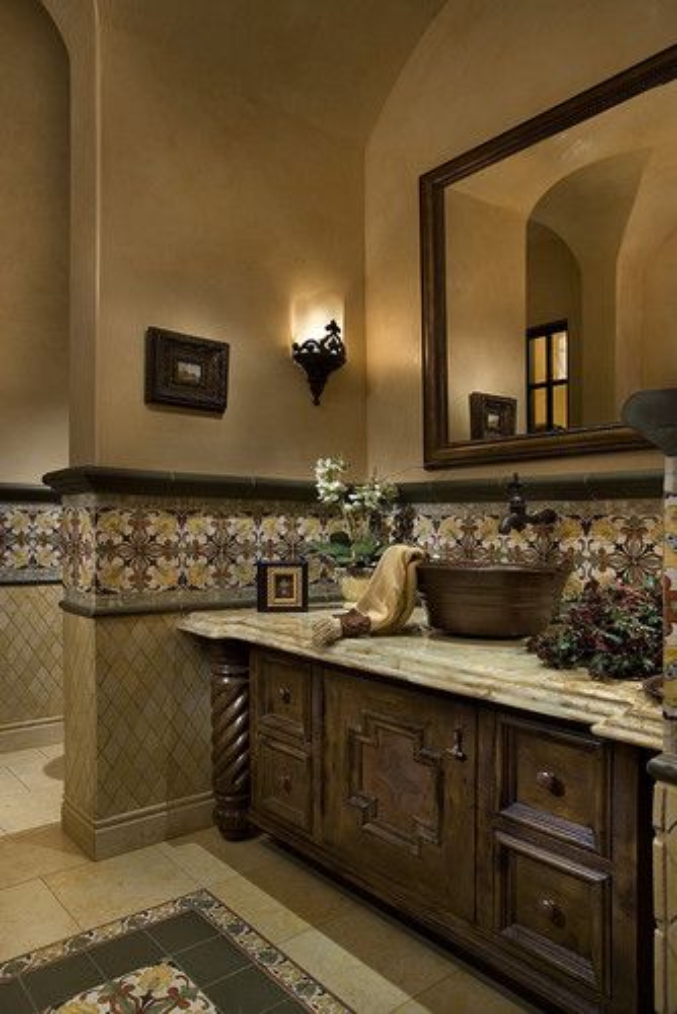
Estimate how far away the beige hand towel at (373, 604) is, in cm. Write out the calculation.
Edges: (417, 547), (319, 647)
Actual span: about 38.3 cm
Apparent span = sqrt((417 - 319)^2 + (647 - 547)^2) = 140 px
Focal length: about 690 px
Depth = focal length * actual span / apparent span = 690 * 38.3 / 140 = 188.8 cm
